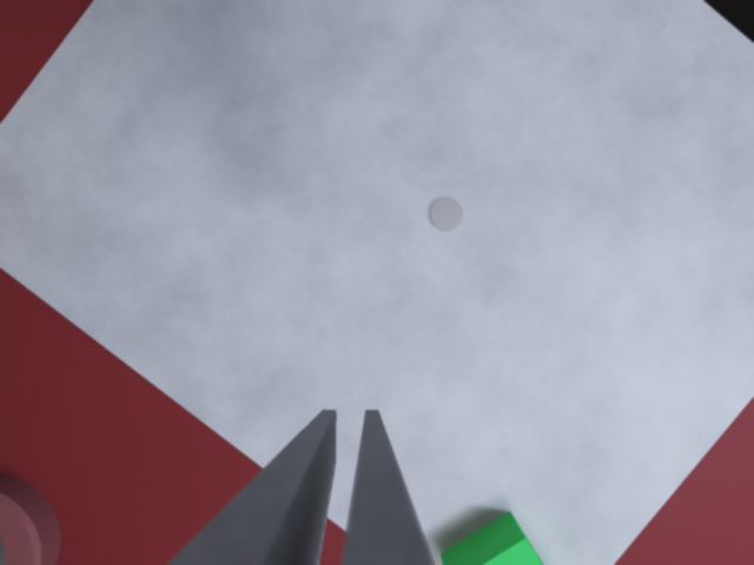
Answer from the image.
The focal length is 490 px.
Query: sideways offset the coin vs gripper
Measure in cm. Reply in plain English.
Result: Probably 5.0 cm to the right.
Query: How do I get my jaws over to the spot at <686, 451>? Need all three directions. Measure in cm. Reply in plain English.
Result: The move is 21.4 cm to the right, 8.2 cm down and 19.3 cm forward.
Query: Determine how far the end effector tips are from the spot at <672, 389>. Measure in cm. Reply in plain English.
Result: 28.3 cm.
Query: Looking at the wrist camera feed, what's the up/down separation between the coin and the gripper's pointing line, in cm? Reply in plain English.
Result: That's 7.6 cm up, gripper frame.
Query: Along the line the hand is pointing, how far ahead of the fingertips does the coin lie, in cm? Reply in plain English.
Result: About 18.9 cm.
